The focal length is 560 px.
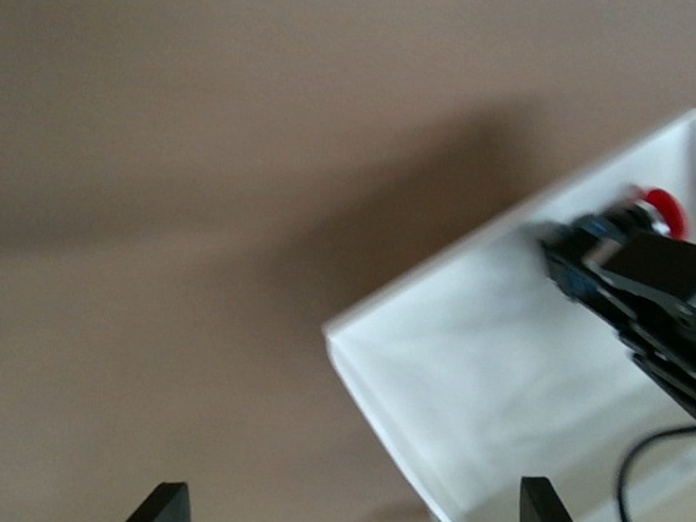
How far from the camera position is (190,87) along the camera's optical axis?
37.4cm

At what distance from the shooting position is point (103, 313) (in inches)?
17.36

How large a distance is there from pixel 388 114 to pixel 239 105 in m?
0.107

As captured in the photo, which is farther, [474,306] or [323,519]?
[323,519]

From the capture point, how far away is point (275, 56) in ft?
1.238

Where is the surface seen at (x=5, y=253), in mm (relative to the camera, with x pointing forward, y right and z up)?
(399, -233, 5)

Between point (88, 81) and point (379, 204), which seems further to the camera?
point (379, 204)

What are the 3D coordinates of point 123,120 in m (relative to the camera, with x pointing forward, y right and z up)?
(0.374, -0.144, 0.090)

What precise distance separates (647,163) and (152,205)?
0.333 m

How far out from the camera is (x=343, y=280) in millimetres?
483

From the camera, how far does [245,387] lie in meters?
0.514

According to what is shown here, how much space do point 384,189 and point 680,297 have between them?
0.820 feet

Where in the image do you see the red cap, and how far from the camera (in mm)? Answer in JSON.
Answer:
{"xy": [660, 209], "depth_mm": 338}

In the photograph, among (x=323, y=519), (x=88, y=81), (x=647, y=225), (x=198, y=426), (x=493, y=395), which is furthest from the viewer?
(x=323, y=519)

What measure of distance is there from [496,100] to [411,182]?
92mm

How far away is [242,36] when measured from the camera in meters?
0.366

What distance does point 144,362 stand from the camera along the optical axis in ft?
1.551

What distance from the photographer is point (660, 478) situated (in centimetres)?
36.2
